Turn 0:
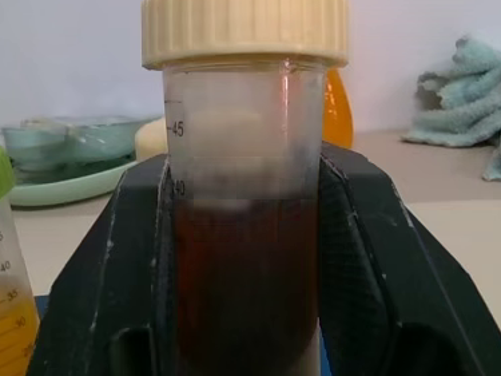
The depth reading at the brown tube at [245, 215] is 79 mm.
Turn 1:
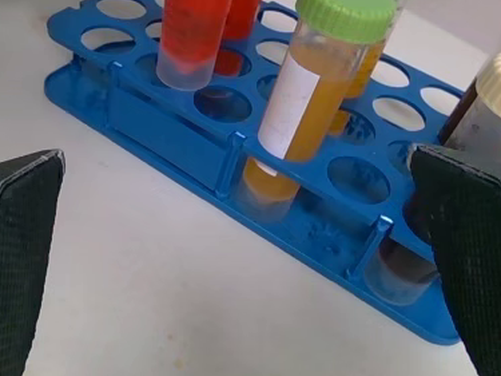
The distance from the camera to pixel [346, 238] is 257 mm.
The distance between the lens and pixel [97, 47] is 266 mm.
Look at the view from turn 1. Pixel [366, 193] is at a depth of 238 mm.
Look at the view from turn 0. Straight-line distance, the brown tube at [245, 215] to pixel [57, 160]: 396 mm.
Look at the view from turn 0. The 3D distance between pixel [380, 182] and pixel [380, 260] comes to 18 mm.
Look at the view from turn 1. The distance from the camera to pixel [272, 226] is 256 mm.
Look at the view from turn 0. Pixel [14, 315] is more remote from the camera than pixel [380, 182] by 64 mm.
